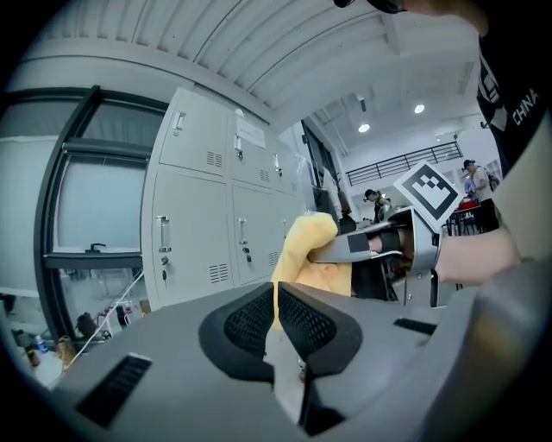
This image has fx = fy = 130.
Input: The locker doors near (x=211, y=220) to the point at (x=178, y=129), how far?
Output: 39.5 cm
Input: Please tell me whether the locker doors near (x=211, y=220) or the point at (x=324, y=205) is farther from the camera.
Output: the point at (x=324, y=205)
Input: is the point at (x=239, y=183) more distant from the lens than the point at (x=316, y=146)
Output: no
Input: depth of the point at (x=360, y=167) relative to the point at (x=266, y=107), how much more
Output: 407.1 cm
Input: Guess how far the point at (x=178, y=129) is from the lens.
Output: 38.4 cm
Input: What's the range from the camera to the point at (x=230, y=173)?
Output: 55.0 cm
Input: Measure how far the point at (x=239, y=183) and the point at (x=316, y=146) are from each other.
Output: 504.8 cm
